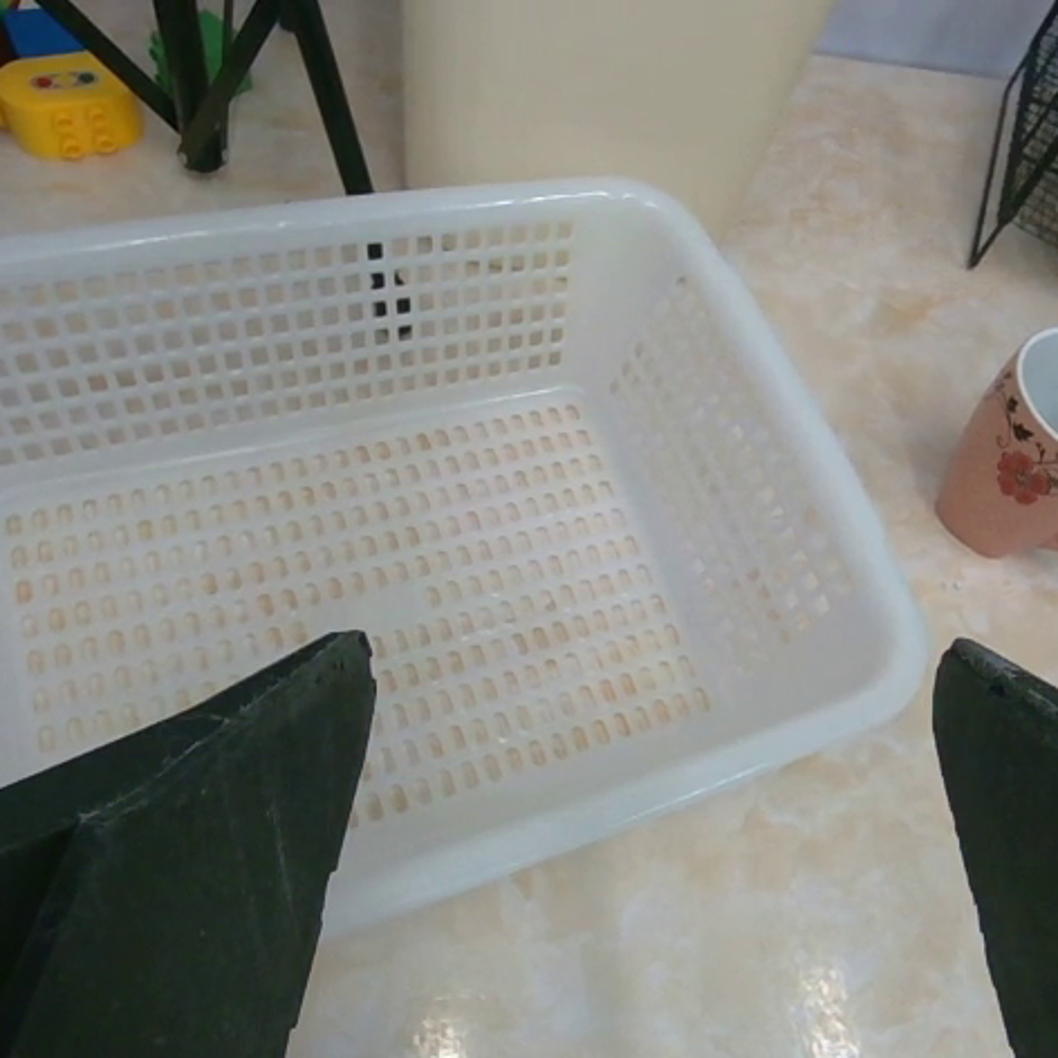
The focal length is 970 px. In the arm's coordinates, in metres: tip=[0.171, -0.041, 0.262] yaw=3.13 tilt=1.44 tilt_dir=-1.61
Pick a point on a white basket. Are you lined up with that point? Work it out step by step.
White basket: pixel (108, 458)
Spot straight below the gripper: (499, 947)
Gap right in the image ~ -0.181 m
Gap up in the image ~ 0.180 m
Image right, in the arm's axes = (cos(yaw), sin(yaw)) = (cos(3.13), sin(3.13)) = (-1.000, 0.012)
Image up, in the arm's axes = (-sin(yaw), cos(yaw)) = (-0.012, -1.000)
Move = gap right * image right + gap up * image up = -0.181 * (-1.000, 0.012) + 0.180 * (-0.012, -1.000) = (0.179, -0.182) m
Target = tip + move = (0.171, -0.041) + (0.179, -0.182) = (0.350, -0.223) m
Length of the move = sqrt(0.179**2 + (-0.182)**2) = 0.255 m
Lined up (within 0.02 m)? 0.255 >= 0.02, so no
